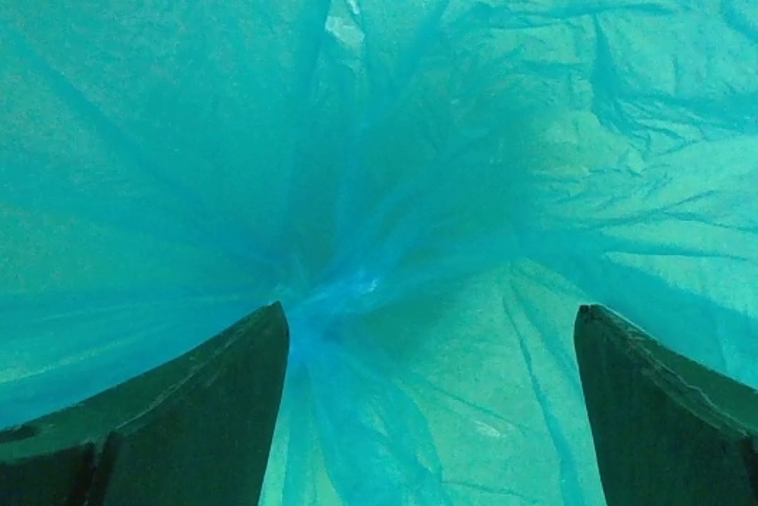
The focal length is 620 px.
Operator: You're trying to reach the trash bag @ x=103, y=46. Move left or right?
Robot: left
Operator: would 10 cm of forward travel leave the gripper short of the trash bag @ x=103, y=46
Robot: no
